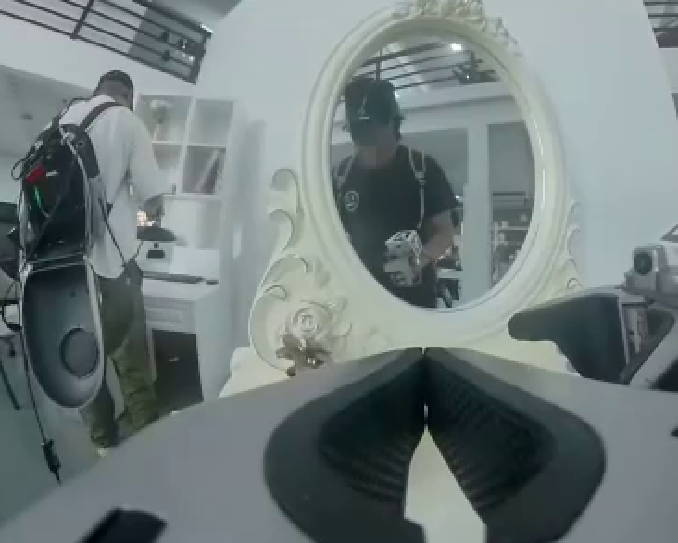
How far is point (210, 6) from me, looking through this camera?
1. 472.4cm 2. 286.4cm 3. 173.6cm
2.
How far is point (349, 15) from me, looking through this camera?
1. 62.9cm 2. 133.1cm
2.
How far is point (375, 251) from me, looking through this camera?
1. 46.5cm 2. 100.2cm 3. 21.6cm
1.
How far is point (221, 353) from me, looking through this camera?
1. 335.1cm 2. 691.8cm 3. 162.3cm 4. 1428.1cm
3.
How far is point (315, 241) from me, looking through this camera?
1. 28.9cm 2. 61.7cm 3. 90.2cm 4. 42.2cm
4.
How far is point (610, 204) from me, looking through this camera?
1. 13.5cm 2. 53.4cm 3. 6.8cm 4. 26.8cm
2.
